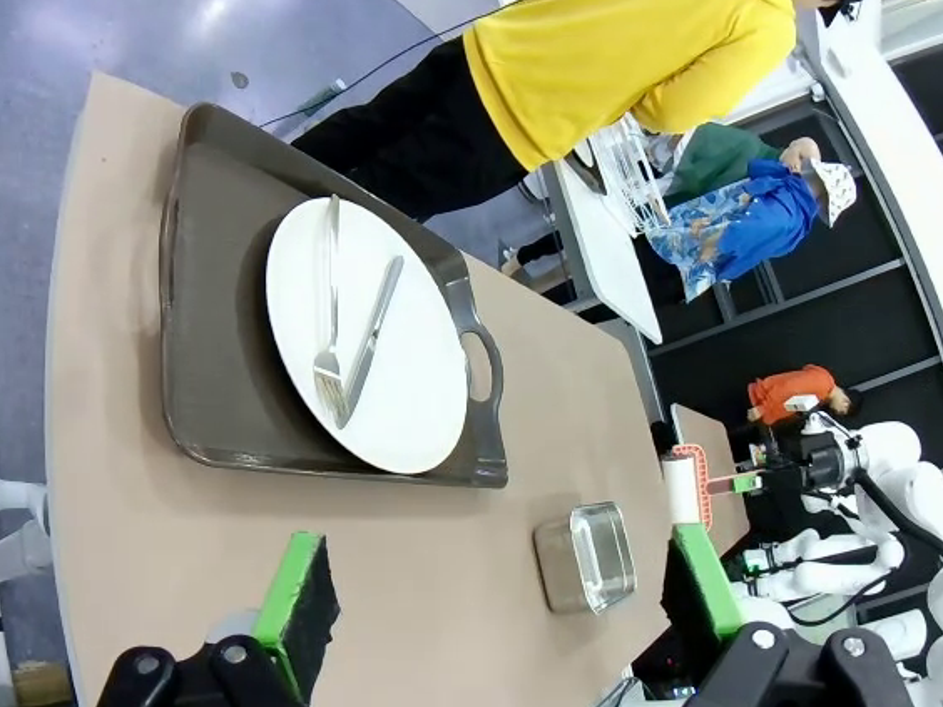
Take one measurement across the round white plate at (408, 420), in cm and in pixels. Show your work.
Physical size ≈ 25.0 cm
Opposite edges: (300, 206), (431, 467)
Size in pixels = √((431 − 300)² + (467 − 206)²) = 292 px
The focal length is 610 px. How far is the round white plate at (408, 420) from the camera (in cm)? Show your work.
Depth = focal length × physical size / size in pixels = 610 × 25.0 / 292 = 52.2 cm
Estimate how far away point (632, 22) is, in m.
0.88
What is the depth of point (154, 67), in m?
1.46
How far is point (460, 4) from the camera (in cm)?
312.2
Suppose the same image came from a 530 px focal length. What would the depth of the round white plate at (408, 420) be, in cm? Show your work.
Depth = focal length × physical size / size in pixels = 530 × 25.0 / 292 = 45.4 cm
